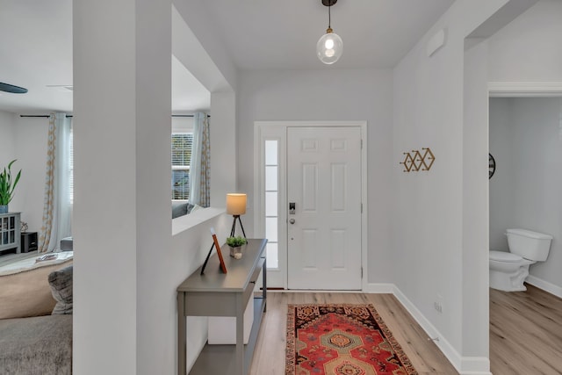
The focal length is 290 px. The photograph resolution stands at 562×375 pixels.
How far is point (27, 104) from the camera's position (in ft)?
15.1

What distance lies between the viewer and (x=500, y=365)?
208cm

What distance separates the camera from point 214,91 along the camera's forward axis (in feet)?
10.7

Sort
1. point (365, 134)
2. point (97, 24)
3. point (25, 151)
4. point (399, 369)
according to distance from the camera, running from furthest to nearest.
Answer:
point (25, 151) → point (365, 134) → point (399, 369) → point (97, 24)

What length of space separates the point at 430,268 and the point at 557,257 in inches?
78.2

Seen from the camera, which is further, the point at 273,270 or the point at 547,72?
the point at 273,270

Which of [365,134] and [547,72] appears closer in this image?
[547,72]

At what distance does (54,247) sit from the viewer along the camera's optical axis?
509 centimetres

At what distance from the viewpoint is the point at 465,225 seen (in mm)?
2061

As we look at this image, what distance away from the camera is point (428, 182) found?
259cm

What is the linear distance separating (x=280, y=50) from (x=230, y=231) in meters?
2.03

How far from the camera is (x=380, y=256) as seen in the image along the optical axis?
136 inches

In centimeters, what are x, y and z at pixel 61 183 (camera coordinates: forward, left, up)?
(511, 391, 6)

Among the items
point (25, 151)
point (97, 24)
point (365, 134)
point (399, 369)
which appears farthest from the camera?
point (25, 151)

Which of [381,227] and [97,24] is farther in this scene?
[381,227]

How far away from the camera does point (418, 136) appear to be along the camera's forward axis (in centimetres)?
279

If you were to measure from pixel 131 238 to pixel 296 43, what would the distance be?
241 cm

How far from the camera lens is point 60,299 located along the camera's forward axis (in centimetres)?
147

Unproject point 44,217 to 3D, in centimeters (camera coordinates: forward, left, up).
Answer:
(506, 418, -53)

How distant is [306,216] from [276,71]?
179 centimetres

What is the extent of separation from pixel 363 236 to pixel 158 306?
8.51ft

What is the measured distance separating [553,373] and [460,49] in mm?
2362

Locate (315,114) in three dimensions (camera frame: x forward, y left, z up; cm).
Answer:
(347, -42, 88)
